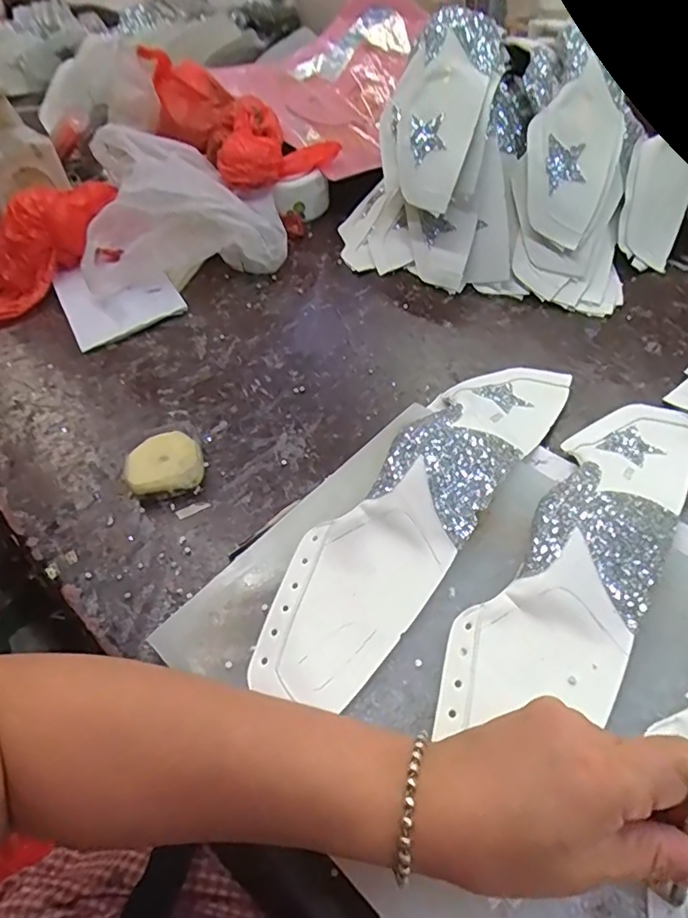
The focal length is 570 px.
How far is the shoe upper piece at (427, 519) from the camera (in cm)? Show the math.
Endpoints: (514, 368), (279, 698)
True size ≈ 30.3 cm
Size in the image = √((514 - 279)² + (698 - 368)²) = 405 px
Depth = focal length × true size / size in the image = 570 × 30.3 / 405 = 42.6 cm
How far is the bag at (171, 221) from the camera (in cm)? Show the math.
Endpoints: (86, 233), (286, 232)
True size ≈ 25.4 cm
Size in the image = √((286 - 86)² + (233 - 232)²) = 200 px
Depth = focal length × true size / size in the image = 570 × 25.4 / 200 = 72.4 cm
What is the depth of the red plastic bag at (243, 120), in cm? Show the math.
Endpoints: (136, 49), (333, 159)
True size ≈ 30.6 cm
Size in the image = √((333 - 136)² + (159 - 49)²) = 226 px
Depth = focal length × true size / size in the image = 570 × 30.6 / 226 = 77.2 cm
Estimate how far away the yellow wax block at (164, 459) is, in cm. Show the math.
Endpoints: (124, 463), (204, 463)
True size ≈ 7.0 cm
Size in the image = 204 - 124 = 80 px
Depth = focal length × true size / size in the image = 570 × 7.0 / 80 = 49.9 cm
